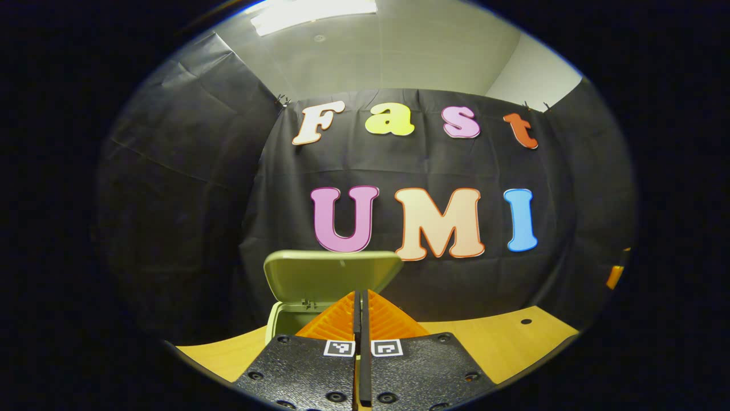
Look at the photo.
Input: For this image, determine the depth of point column 291, row 112.
Output: around 89.5 cm
Input: How far is point column 265, row 198 from where the picture was taken?
Output: around 78.3 cm
Input: Estimate how far point column 284, row 101 lies from point column 264, row 131 in the physical scene.
Output: around 36.9 cm
